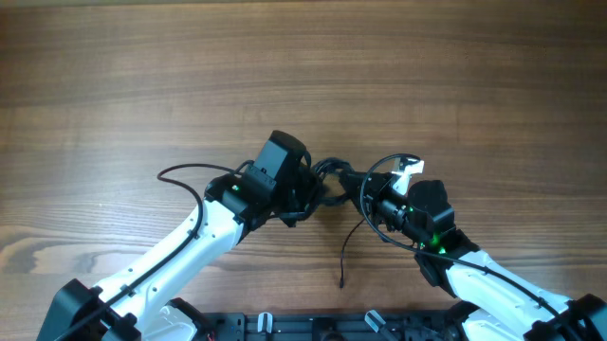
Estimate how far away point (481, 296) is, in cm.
57.1
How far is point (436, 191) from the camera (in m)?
0.644
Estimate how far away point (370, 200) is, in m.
0.715
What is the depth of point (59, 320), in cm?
41.6
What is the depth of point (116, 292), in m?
0.434
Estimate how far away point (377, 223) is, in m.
0.782
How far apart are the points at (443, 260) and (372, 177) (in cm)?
19.6
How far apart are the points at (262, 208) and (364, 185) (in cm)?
27.5
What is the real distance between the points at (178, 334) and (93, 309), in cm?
20.9
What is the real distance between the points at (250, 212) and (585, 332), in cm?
40.5
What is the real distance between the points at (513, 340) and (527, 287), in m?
0.094
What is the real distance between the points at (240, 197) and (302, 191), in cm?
15.7
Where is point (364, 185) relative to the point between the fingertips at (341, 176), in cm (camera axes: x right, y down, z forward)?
4.1, 1.6, -1.1
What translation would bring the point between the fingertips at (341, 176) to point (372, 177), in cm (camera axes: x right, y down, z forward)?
5.0, 0.1, -4.3
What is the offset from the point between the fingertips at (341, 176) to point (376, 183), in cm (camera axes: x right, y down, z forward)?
5.5, 1.1, -5.6
